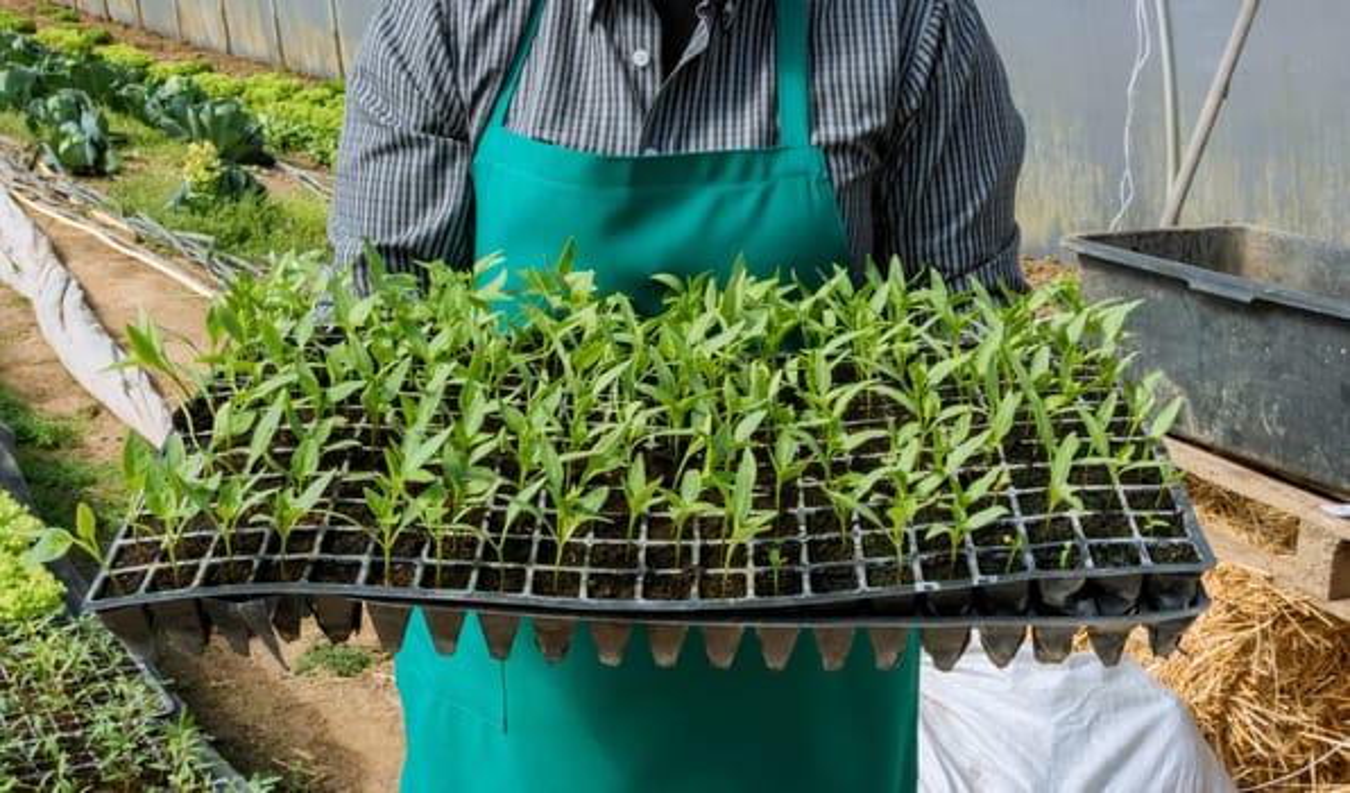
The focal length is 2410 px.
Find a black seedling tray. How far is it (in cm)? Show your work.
Pixel: (642, 567)
Opposite edges: (98, 585), (1212, 558)
Span in the image = sqrt((1212 - 98)^2 + (585 - 558)^2) = 1114 px
Physical span: about 56.0 cm
Distance from the camera = focal length * physical span / span in the image = 2410 * 56.0 / 1114 = 121.1 cm
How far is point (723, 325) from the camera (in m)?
1.311
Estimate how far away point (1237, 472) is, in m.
1.727
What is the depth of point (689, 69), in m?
1.373
